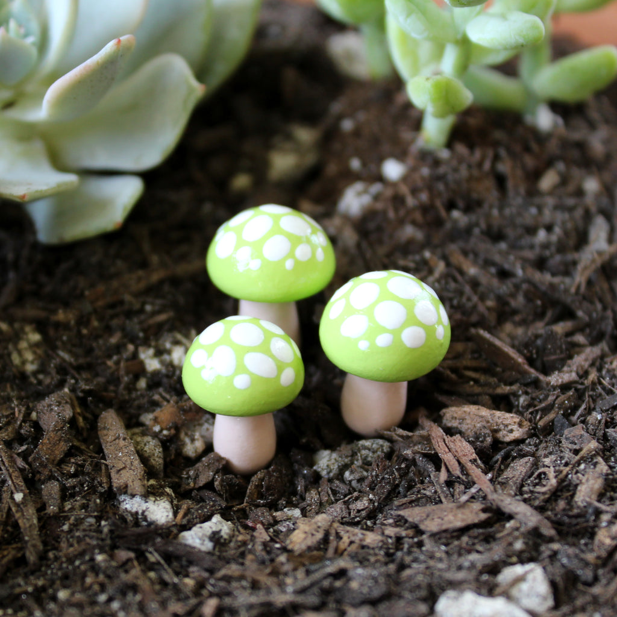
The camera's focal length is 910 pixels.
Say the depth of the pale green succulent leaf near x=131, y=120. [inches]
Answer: 6.1
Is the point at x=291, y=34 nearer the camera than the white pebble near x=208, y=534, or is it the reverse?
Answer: white pebble near x=208, y=534
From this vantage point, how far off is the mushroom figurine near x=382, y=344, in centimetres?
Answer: 11.9
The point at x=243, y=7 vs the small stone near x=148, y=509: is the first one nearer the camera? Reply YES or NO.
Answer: NO
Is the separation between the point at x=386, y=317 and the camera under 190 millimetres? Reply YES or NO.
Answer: YES
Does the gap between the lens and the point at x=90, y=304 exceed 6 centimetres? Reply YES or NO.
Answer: YES
